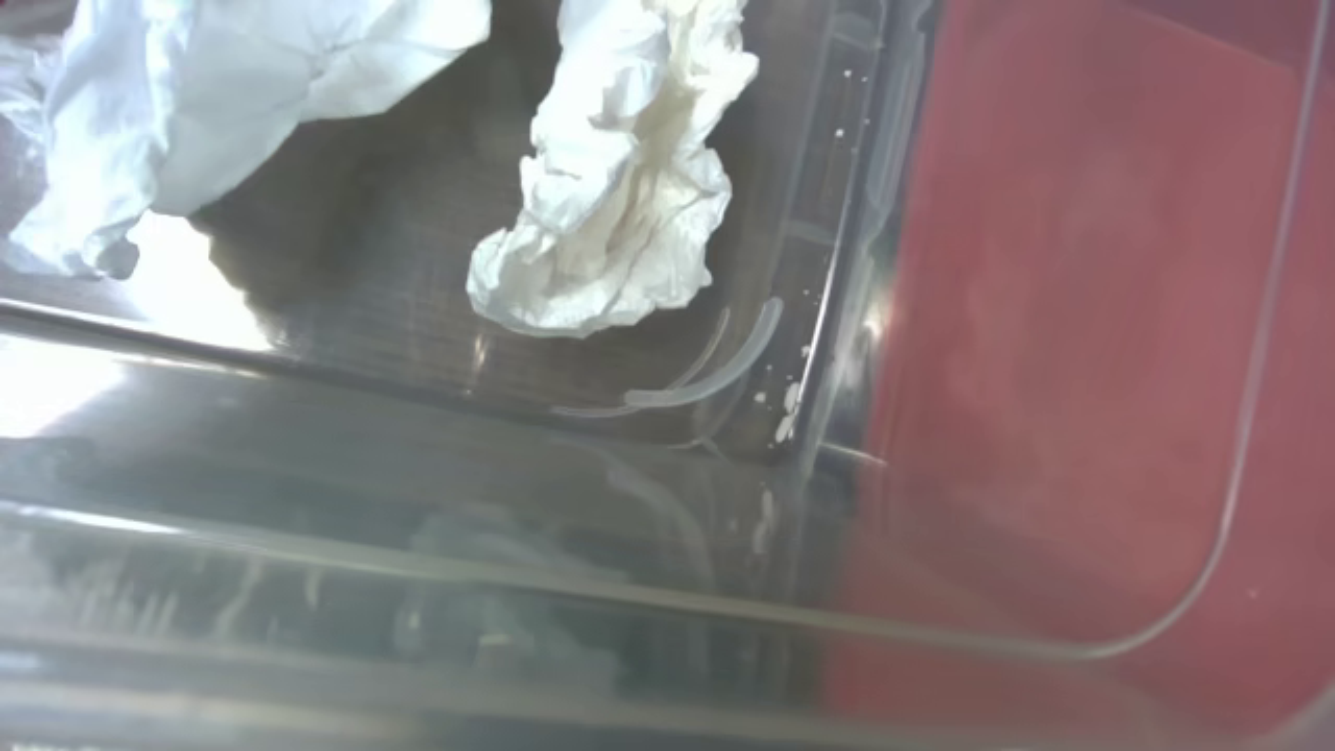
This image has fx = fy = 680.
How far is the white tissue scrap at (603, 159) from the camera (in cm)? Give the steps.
True size ≈ 3.6 cm
Opposite edges: (535, 144), (730, 189)
Size in the image = √((730 − 535)² + (189 − 144)²) = 200 px
Distance from the camera = focal length × true size / size in the image = 680 × 3.6 / 200 = 12.2 cm
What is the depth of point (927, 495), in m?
0.15
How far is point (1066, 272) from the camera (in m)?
0.16
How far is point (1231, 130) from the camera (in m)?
0.17
